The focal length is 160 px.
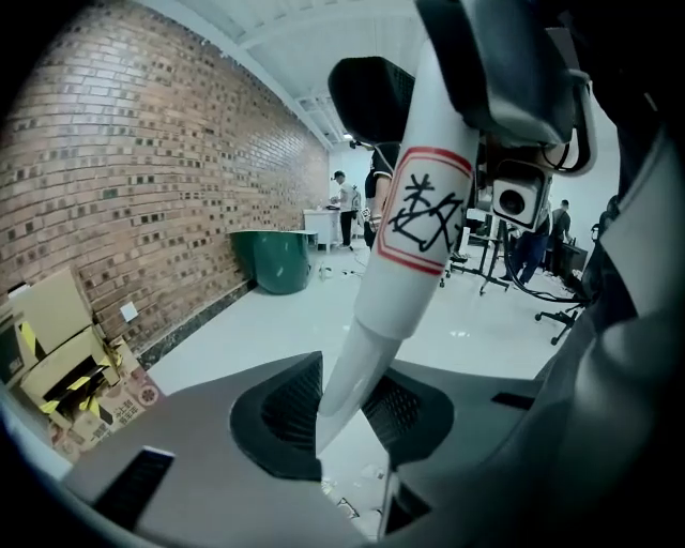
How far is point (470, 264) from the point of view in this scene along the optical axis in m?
2.202

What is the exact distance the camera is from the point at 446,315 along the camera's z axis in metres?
1.141

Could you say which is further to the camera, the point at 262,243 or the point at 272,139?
the point at 272,139

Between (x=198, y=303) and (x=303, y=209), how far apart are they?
2293mm

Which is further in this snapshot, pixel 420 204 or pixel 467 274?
pixel 467 274

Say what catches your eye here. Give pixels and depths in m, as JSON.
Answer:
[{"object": "green bin", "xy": [273, 260], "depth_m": 1.281}, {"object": "white pole handle", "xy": [423, 215], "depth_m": 0.049}]

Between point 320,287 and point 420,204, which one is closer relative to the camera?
point 420,204

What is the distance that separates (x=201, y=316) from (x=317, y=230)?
2.307 metres

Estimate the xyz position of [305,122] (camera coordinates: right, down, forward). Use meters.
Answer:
(-0.571, -2.660, 2.349)

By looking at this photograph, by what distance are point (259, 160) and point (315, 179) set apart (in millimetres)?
1900

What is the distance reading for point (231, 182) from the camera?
48.02 inches

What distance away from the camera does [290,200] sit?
7.639ft

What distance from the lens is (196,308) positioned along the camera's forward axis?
98.9 cm

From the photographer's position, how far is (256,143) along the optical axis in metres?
1.402

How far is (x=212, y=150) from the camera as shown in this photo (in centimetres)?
93.5

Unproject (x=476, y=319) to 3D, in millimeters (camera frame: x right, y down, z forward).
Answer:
(1142, 429, 1038)

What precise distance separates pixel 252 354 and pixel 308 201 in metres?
2.840

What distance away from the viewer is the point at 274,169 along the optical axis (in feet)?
5.960
